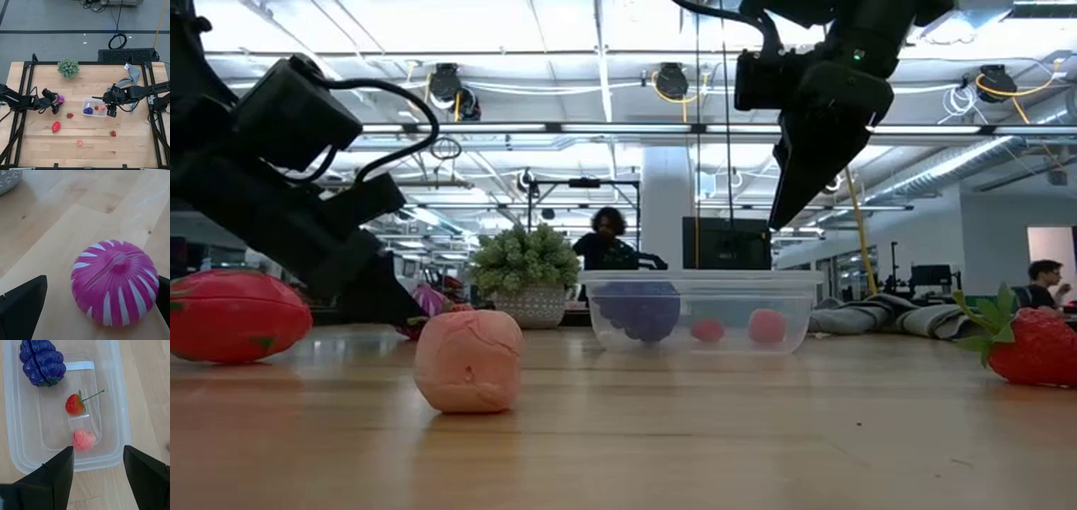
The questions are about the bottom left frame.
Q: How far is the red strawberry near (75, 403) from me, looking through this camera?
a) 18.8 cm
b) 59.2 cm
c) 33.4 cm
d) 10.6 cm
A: a
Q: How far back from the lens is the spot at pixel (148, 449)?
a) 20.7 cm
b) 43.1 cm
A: a
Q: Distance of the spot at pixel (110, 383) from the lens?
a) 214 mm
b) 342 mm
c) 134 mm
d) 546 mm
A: a
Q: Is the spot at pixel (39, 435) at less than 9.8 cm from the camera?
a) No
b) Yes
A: a
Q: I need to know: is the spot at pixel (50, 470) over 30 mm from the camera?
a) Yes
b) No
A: a
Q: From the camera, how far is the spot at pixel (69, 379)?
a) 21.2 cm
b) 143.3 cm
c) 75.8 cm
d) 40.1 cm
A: a
